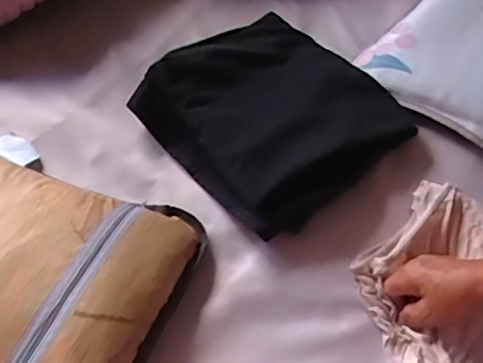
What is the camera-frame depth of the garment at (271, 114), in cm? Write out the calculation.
Edge pixels: (174, 50), (328, 204)
Physical size parallel to the image plane: about 27.0 cm
Size in pixels = sqrt((328 - 174)^2 + (204 - 50)^2) = 218 px
Focal length: about 560 px
Depth = focal length * physical size / size in pixels = 560 * 27.0 / 218 = 69.4 cm
